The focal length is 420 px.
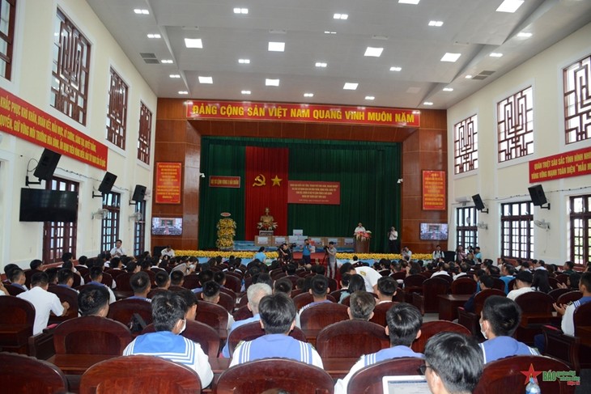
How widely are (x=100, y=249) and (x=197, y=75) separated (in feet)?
22.1

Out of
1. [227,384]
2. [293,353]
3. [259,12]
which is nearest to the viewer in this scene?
[227,384]

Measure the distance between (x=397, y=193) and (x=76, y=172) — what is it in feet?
42.5

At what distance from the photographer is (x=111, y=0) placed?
9430 mm

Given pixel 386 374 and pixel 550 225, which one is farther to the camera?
pixel 550 225

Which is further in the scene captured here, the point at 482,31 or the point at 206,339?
the point at 482,31

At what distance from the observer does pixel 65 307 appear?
14.4 feet

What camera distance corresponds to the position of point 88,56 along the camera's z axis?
1001 centimetres

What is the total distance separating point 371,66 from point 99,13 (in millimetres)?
7734

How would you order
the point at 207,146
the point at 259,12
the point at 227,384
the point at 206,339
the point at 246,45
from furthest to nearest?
1. the point at 207,146
2. the point at 246,45
3. the point at 259,12
4. the point at 206,339
5. the point at 227,384

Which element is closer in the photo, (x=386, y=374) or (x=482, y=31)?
(x=386, y=374)

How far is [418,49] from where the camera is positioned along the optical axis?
39.4 feet

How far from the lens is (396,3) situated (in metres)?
9.30

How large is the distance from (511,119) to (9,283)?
13264 mm

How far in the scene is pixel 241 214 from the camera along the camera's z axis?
66.1 ft

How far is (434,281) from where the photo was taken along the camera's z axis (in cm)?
722

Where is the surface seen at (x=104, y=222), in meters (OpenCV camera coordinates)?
(-5.16, 0.70, 11.34)

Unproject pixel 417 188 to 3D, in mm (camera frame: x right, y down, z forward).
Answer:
(4945, -361, 17078)

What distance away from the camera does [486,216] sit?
14188 millimetres

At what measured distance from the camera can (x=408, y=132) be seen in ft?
56.7

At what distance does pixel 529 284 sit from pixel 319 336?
362 centimetres

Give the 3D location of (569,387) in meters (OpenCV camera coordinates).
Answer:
(1.33, 0.92, 2.04)

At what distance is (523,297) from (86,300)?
4.54 m
